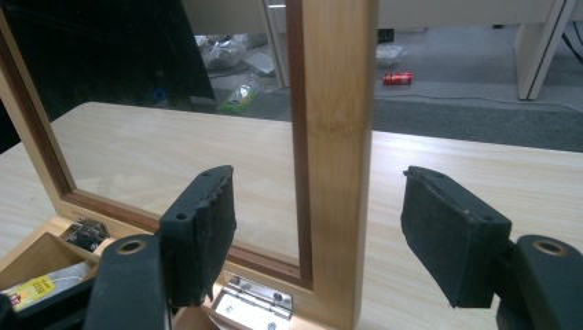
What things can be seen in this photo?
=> In view are a wooden box with a clear-paneled lid, metal hinges, a yellow-and-white item in the box, a light wood table, dark gripper fingers, a red cylindrical object on the floor and some plastic bags.
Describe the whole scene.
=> A wooden box with its clear-paneled lid raised sits on a light wood-grain table, with a dark gripper finger on each side of the lid's frame. A yellow-and-white item lies inside the box at the lower left. Beyond the table, a grey floor holds a red cylindrical object and some crumpled plastic bags.
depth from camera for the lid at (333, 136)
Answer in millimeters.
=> Around 93 mm
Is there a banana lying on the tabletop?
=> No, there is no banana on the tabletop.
